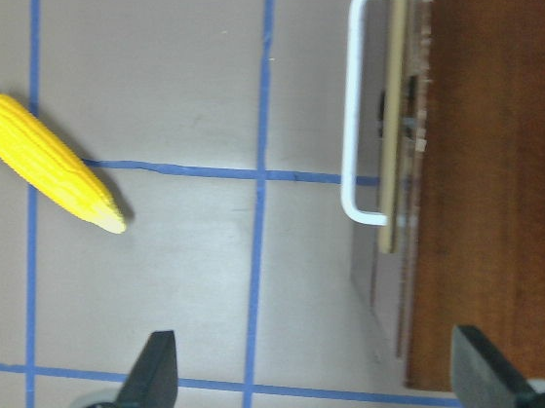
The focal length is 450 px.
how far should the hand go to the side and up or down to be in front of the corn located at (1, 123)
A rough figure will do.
0.28m to the left and 0.08m up

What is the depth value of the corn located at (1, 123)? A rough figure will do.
approx. 0.43m

